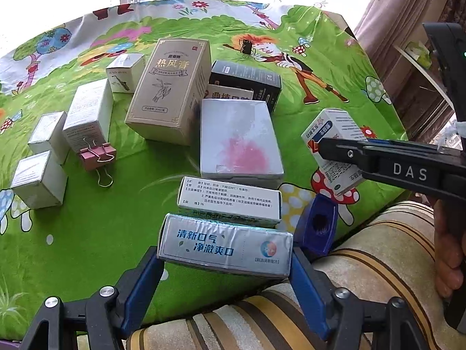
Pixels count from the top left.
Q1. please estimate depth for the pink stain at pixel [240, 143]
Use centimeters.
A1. ~16.9 centimeters

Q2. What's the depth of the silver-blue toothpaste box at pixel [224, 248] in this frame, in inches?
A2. ~4.1 inches

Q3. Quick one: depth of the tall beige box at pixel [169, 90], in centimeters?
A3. ~15.5 centimeters

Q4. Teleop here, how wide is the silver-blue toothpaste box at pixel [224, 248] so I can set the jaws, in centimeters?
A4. ~2.5 centimeters

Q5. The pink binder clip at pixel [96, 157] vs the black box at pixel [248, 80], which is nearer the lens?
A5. The pink binder clip

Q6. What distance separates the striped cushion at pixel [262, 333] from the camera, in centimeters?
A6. ~10.0 centimeters

